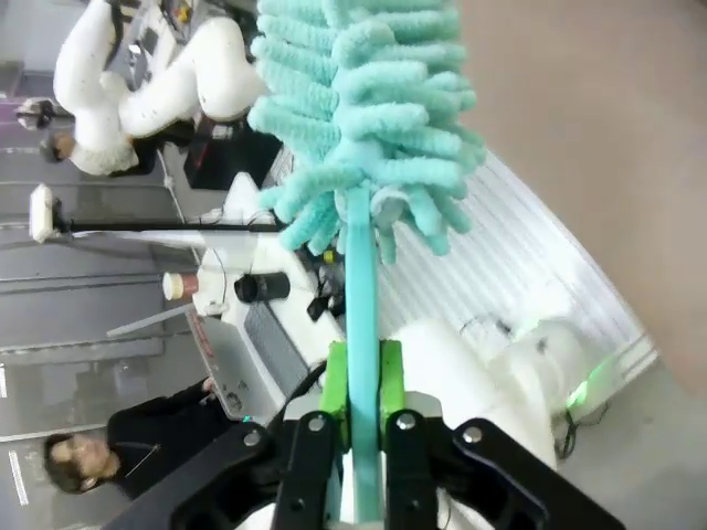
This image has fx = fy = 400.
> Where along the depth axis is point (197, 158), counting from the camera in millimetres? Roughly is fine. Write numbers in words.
Two thousand two hundred thirty-two millimetres.
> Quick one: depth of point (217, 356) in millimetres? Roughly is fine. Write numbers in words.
One thousand thirty-nine millimetres.
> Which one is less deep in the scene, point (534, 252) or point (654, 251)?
Point (654, 251).
